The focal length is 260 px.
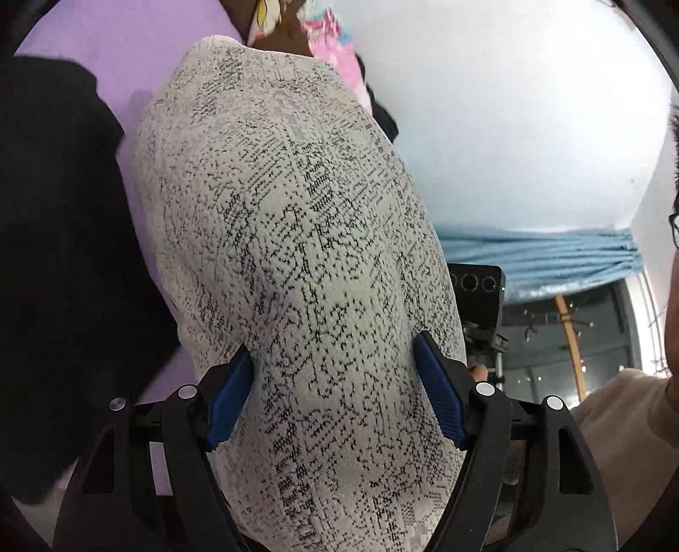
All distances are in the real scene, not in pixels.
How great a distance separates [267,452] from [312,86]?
0.663ft

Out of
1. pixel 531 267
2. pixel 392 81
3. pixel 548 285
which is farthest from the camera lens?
pixel 531 267

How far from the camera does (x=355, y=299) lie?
9.6 cm

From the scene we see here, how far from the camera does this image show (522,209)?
1.448 meters

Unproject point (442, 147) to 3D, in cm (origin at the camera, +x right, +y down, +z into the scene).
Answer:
(58.9, -71.6, 123.5)

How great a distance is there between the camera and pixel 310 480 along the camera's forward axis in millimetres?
81

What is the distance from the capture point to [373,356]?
0.094 meters

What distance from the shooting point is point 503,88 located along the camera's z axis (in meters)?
0.823

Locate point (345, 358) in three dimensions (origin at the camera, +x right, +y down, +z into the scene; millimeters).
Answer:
(4, 29, 91)

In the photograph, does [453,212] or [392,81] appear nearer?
[392,81]

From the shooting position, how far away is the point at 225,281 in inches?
3.90

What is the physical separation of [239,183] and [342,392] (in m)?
0.089

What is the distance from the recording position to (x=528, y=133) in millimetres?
983

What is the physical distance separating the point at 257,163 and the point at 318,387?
91mm

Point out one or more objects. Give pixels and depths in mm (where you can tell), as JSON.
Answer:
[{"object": "purple bed", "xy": [127, 43]}, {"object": "black garment", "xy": [55, 255]}, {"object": "white knit sweater", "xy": [297, 255], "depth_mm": 95}]

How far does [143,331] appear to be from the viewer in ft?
0.862

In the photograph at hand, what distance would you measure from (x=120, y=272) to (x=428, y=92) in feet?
4.413

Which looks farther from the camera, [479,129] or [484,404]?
[479,129]
